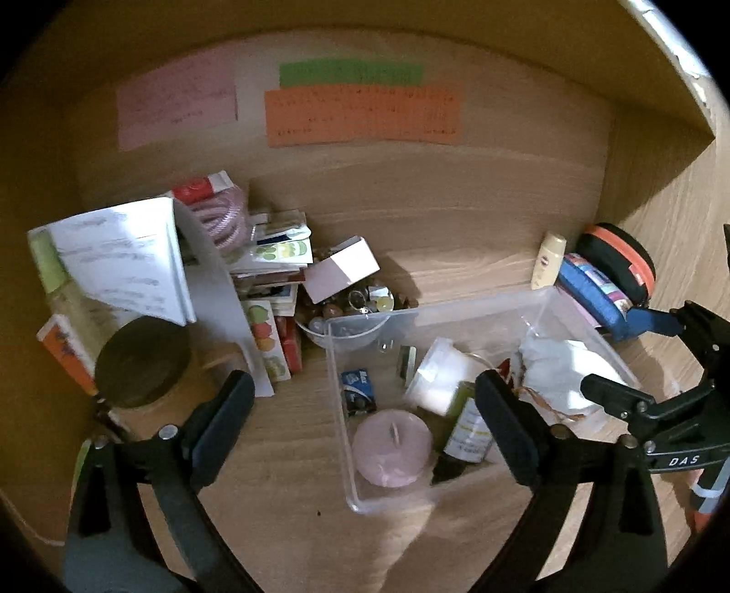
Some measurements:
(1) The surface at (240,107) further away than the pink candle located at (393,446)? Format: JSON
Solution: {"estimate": true}
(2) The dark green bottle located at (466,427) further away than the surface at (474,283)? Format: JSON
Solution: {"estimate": false}
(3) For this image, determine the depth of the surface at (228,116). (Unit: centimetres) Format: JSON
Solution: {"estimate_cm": 21.1}
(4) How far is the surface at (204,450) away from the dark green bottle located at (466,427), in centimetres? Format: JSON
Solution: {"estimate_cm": 14.9}
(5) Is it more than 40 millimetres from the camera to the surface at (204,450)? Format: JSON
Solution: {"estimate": true}
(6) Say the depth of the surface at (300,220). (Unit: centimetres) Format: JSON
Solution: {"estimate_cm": 25.8}
